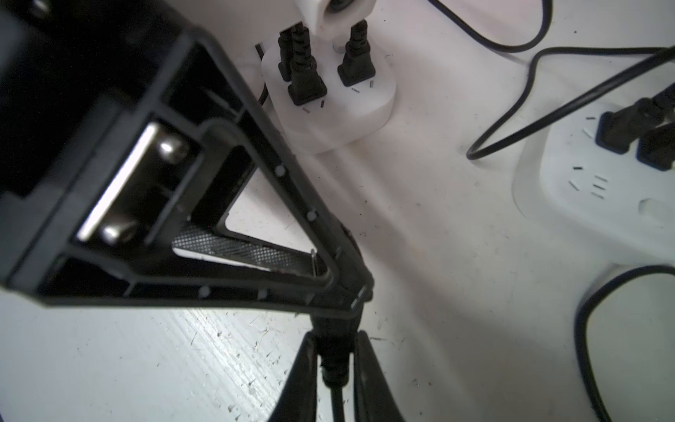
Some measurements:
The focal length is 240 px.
[request] If the screen darkens row by row starting at the bottom, which of the black plug at (357,69) or the white power strip at (596,195) goes dark first?
[reply] the white power strip
[request] Cropping away the upper part of the picture bit by bit, which of the white power strip at (596,195) or the black plug at (357,69) is the last to remain?
[reply] the white power strip
[request] If you number the objects in this photo along a horizontal line so that the black plug at (357,69) gets a smaller number than the white power strip at (596,195), do you start counting from the right or left?
[reply] left
[request] Turn this photo 90° to the right: does the white power strip at (596,195) end up above or below the black plug at (357,69)?
[reply] below
